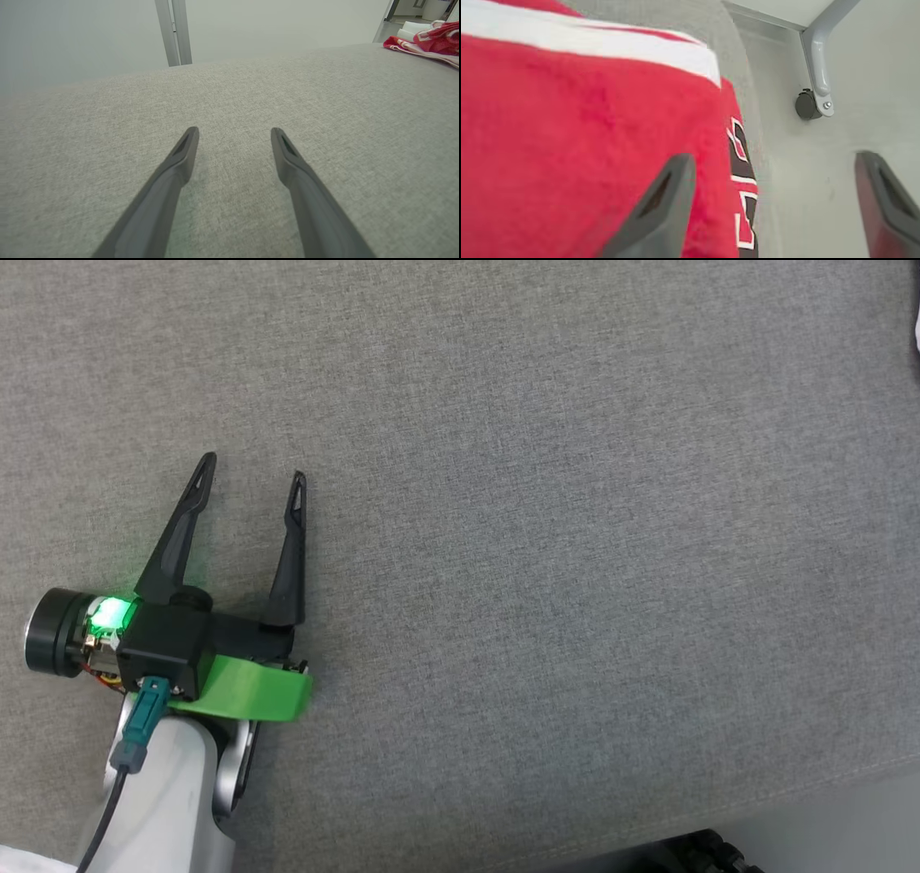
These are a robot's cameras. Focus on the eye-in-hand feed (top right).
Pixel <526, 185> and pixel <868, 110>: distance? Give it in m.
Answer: I get 1.072 m.
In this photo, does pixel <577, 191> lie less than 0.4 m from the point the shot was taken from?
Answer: yes
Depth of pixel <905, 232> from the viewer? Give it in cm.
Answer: Pixel <905, 232> sits about 7.6 cm away.
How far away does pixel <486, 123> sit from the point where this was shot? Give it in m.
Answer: The depth is 0.162 m.
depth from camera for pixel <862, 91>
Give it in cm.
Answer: That's 109.4 cm.
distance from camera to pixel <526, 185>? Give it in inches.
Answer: Depth: 6.3 in.
